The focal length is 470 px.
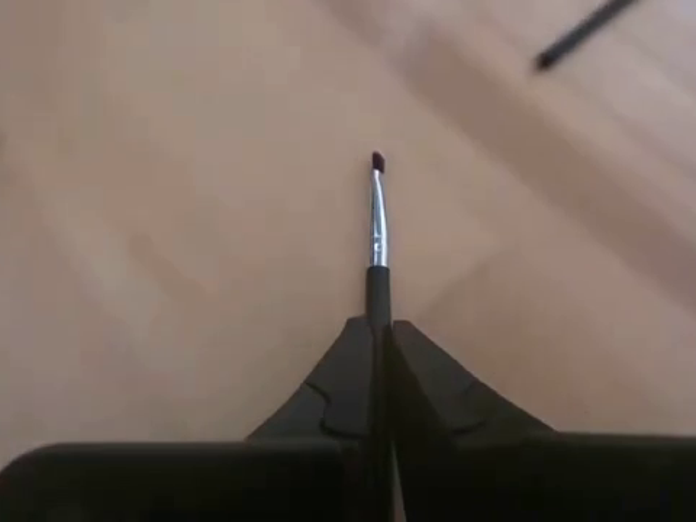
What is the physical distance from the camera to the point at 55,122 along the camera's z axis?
0.121 metres

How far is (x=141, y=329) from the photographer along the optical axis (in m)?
0.101

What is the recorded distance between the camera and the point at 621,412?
0.350 feet

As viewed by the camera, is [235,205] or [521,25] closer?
[235,205]

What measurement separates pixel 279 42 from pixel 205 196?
2.32 inches

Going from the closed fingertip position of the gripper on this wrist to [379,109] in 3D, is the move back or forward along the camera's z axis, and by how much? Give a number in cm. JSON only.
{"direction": "forward", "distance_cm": 2.8}

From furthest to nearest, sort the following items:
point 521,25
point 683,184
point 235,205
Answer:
point 521,25, point 683,184, point 235,205

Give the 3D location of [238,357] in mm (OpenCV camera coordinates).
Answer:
(-24, 21, 101)

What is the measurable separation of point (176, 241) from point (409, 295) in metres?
0.057

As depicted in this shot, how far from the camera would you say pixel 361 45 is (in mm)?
147

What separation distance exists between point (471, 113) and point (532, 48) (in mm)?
39

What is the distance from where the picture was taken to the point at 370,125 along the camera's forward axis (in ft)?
0.439

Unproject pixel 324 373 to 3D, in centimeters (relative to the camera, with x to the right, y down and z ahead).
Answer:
(-0.4, 1.8, 7.7)

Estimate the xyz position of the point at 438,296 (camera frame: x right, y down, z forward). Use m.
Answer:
(0.022, 0.008, 0.114)

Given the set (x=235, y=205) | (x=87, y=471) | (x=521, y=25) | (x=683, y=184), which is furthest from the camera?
(x=521, y=25)

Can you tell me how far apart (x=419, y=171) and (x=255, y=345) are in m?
0.064

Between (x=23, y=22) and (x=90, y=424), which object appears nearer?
(x=90, y=424)

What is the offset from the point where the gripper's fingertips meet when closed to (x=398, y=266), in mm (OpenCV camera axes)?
(6, -18, 6)

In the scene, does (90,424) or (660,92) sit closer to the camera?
(90,424)

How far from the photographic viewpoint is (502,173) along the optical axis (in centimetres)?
13.2

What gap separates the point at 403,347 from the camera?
0.296 feet

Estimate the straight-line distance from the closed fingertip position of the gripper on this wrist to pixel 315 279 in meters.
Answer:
0.021

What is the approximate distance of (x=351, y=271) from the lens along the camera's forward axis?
114mm

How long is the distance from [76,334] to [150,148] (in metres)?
0.051

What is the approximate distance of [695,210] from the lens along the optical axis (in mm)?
135

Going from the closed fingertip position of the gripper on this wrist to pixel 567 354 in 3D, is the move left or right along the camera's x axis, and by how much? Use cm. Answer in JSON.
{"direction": "right", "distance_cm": 4.5}
